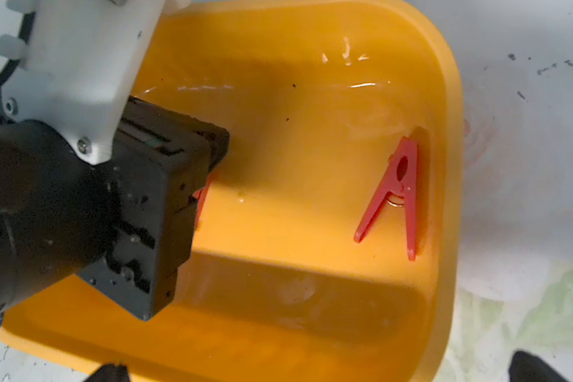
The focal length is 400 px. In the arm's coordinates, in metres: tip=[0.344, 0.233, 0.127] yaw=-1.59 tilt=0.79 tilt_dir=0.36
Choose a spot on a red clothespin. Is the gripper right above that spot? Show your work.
Red clothespin: pixel (399, 180)
Where the gripper would land: (389, 318)
Gap right in the picture: about 0.010 m
Gap up in the picture: about 0.062 m
Picture right, in the arm's axes = (cos(yaw), sin(yaw)) = (cos(-1.59), sin(-1.59)) = (-0.019, -1.000)
Picture up, in the arm's axes = (-sin(yaw), cos(yaw)) = (1.000, -0.019)
Move = gap right * picture right + gap up * picture up = 0.010 * (-0.019, -1.000) + 0.062 * (1.000, -0.019) = (0.062, -0.011) m
Target = tip + move = (0.344, 0.233) + (0.062, -0.011) = (0.406, 0.222) m
Length of the move = sqrt(0.062^2 + (-0.011)^2) = 0.063 m
Lined up (within 0.02 m)? 0.063 >= 0.02, so no
